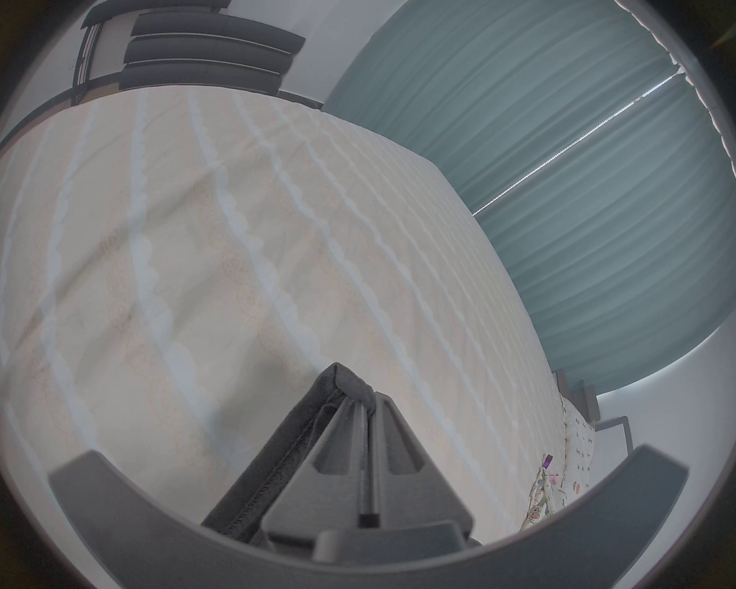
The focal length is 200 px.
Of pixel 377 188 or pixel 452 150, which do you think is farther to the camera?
pixel 452 150

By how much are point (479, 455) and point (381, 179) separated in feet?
1.56

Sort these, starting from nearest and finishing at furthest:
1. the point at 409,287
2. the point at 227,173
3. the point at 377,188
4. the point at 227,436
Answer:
the point at 227,436
the point at 227,173
the point at 409,287
the point at 377,188

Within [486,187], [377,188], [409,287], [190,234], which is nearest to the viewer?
[190,234]

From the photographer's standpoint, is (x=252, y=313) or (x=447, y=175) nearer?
(x=252, y=313)

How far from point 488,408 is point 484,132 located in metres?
1.43

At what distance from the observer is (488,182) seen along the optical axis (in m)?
1.01

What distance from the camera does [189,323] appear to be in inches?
3.66

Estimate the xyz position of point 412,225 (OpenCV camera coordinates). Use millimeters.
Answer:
(78, -121, 332)

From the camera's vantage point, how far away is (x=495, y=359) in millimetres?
330

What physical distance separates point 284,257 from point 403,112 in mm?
1655

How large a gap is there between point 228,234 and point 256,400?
11.9cm

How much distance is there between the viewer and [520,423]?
1.025 feet

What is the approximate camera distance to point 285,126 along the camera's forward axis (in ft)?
0.78

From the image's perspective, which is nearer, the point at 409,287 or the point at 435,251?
the point at 409,287

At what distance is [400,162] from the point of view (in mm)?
500

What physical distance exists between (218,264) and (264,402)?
0.315 feet

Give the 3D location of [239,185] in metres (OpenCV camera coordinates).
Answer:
(-0.119, -0.101, 0.151)

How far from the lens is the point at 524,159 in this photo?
0.82 meters

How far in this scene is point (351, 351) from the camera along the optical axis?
6.15 inches

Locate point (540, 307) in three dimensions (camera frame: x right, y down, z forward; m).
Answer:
(1.153, 0.088, 1.067)

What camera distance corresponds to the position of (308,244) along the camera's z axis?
17.5cm

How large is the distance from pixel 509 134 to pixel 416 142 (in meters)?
0.62
